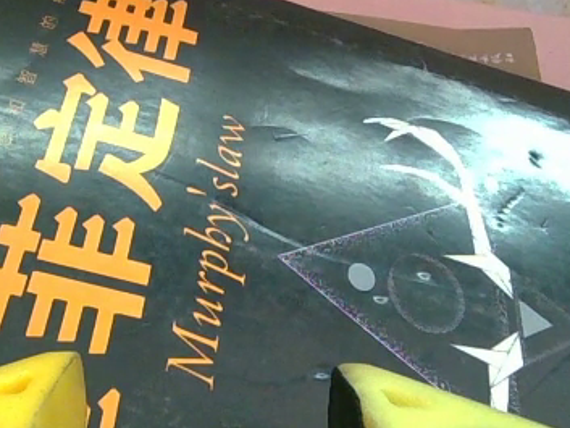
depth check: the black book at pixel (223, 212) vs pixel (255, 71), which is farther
pixel (255, 71)
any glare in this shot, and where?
Yes, at the upper right
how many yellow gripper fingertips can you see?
Two
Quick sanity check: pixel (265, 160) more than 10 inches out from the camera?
no
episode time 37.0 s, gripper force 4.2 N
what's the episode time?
37.0 s
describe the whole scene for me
A dark book cover with large orange Chinese characters and the title "Murphy's law" fills most of the view. White and purple line art, including a triangle and branch-like shapes, is on the right side of the cover. Two yellow gripper tips show along the bottom edge, and a bit of pink and brown is visible at the top right.
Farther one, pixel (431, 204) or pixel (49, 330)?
pixel (431, 204)
